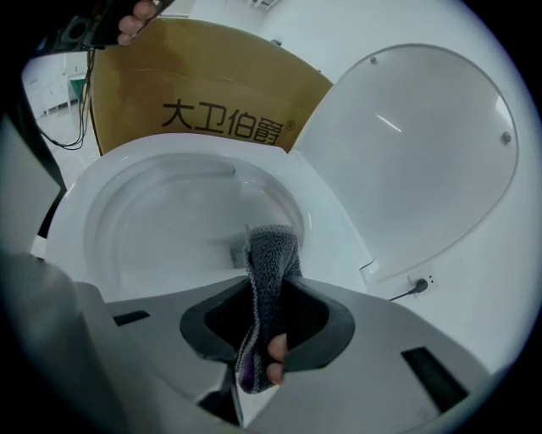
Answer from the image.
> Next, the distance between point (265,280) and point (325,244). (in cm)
I get 10.8 cm.
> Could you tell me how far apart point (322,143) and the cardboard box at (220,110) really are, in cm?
Close to 27.1 cm.
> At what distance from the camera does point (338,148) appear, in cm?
21.6 cm, roughly.
